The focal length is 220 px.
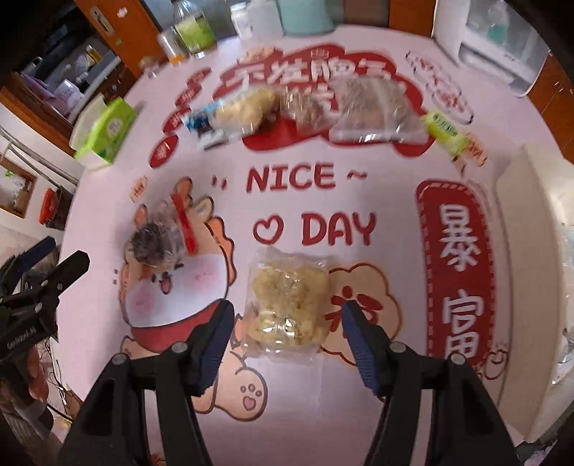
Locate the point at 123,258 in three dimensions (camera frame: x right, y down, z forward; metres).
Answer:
(-0.215, 0.015, 0.229)

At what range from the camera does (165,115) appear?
28.7cm

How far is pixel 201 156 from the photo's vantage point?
0.24 m

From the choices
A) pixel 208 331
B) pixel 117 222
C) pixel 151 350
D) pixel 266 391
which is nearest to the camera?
pixel 208 331

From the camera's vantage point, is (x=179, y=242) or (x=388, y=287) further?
(x=179, y=242)

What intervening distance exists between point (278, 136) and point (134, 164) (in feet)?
0.78

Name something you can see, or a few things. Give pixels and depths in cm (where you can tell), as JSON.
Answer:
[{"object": "white appliance", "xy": [502, 46]}, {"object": "white bin", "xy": [523, 251]}, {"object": "small green pack", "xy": [445, 132], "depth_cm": 18.0}]

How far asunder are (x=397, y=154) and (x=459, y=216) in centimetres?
9.4

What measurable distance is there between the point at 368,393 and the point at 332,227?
15.5 centimetres

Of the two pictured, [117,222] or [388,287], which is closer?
[388,287]

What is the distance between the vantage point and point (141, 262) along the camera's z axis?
0.726 ft

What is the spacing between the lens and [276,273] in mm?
163

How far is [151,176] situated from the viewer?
25.1 cm

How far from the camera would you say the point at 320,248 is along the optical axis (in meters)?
0.19

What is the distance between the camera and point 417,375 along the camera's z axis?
5.6 cm

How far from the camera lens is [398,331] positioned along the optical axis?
16.1 cm

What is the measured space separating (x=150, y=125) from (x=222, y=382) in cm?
40.5

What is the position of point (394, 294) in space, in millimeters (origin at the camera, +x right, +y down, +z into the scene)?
(92, 41, 169)
